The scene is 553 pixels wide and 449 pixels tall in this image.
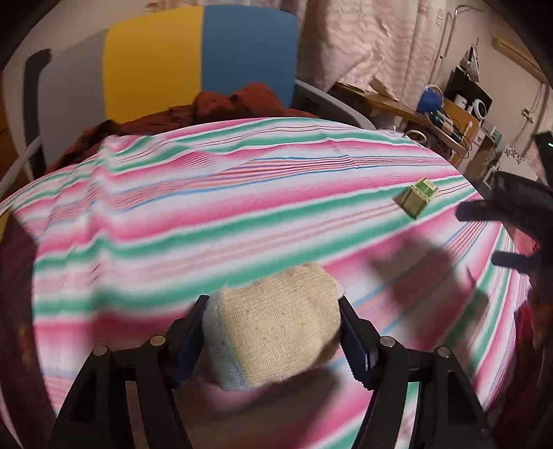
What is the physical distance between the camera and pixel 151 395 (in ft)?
0.146

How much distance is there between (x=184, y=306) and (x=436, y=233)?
0.283 m

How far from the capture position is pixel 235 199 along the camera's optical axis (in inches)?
7.55

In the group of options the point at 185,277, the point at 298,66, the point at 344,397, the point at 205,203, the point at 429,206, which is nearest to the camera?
the point at 344,397

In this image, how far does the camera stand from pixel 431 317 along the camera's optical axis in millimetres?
140

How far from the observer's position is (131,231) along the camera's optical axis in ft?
0.499

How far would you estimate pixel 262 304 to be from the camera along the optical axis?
8.4 cm

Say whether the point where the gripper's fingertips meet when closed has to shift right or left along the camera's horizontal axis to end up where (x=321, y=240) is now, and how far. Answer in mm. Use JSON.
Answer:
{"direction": "right", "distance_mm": 42}

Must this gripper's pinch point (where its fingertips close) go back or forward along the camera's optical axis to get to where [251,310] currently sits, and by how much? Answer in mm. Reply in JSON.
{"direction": "back", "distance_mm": 50}

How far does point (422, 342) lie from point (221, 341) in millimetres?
156

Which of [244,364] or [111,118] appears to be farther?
[111,118]

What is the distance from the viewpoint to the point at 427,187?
0.220 metres

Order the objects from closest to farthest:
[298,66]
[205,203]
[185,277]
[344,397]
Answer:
[344,397] < [185,277] < [205,203] < [298,66]

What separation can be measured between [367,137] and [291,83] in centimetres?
56.6

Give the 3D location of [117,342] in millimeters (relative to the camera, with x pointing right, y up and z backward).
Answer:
(-95, -62, -94)

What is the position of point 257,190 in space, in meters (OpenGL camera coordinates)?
(-0.014, 0.050, -0.203)

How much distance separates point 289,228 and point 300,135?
7.21 inches

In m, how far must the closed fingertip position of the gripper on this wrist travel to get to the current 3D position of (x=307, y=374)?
0.055

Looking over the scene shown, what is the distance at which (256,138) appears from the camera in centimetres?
26.2

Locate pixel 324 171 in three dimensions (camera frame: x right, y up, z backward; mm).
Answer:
(63, 85, -242)

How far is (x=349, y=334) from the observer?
84 mm

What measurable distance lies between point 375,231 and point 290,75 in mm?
788

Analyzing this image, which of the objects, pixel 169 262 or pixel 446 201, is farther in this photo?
pixel 446 201

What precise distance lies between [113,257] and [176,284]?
0.053 meters

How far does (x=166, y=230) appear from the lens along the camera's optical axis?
0.159m

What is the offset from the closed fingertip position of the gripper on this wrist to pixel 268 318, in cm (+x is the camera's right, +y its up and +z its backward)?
(-0.1, 0.5, 5.1)

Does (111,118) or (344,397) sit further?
(111,118)
